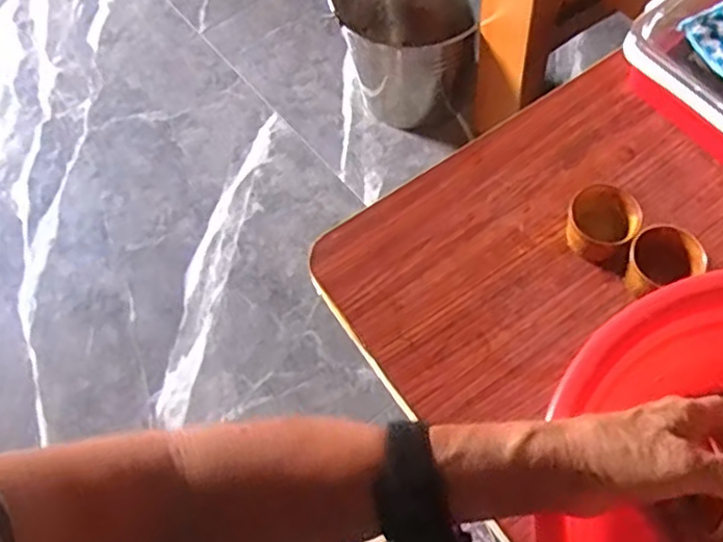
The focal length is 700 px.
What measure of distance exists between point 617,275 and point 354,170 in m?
0.697

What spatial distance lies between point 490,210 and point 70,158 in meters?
0.939

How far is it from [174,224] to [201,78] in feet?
1.088

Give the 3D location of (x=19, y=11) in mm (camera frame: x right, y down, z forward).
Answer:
(-713, -541, 1469)

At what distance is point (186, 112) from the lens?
125.8 centimetres

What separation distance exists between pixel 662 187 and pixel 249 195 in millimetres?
746

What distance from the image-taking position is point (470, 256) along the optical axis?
0.551 m

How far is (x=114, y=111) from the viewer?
51.25 inches

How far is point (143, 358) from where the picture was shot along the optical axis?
1.077 metres

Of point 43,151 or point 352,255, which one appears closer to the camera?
point 352,255

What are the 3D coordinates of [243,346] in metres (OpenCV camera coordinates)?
(-0.174, 0.112, 1.049)

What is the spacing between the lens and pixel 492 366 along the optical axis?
0.509 m

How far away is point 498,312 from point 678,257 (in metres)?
0.140

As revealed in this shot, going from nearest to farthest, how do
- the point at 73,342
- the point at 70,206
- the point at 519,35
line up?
the point at 519,35 < the point at 73,342 < the point at 70,206

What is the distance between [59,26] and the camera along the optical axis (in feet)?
4.737

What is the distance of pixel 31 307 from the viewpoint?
112.2 cm

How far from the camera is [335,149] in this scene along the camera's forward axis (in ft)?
3.867

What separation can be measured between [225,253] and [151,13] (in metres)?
0.595

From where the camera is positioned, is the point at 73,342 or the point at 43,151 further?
the point at 43,151

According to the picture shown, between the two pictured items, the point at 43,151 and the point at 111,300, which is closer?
the point at 111,300

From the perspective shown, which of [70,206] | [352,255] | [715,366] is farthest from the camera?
[70,206]

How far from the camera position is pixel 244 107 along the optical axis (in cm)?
126.2

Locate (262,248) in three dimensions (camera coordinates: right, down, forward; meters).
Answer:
(-0.156, -0.037, 1.116)
